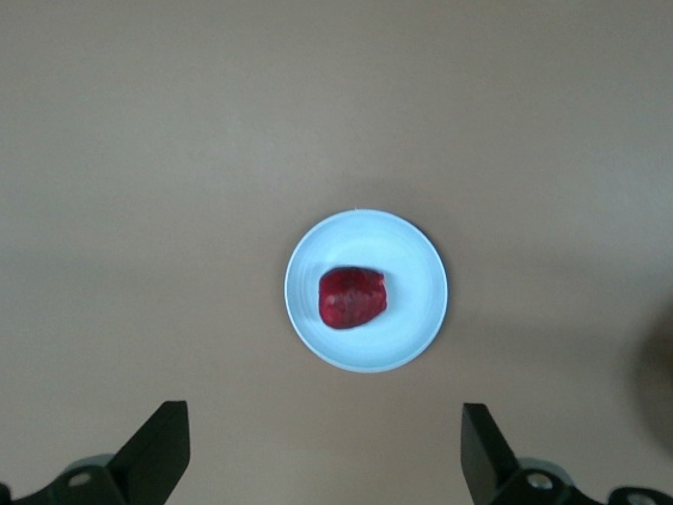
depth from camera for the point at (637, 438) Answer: 55.0 centimetres.
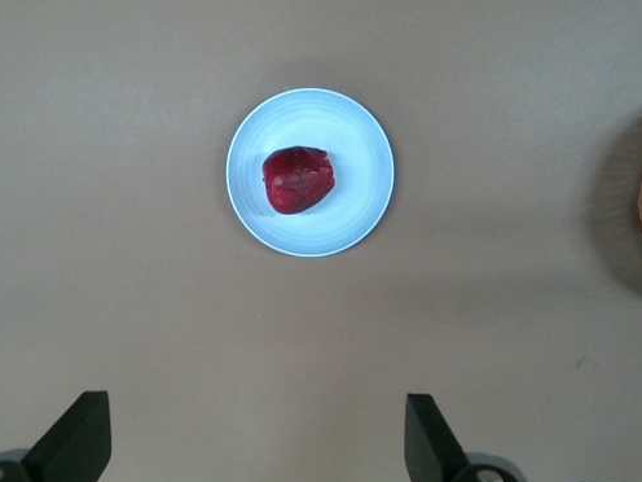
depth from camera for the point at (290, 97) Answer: 58.5 centimetres.
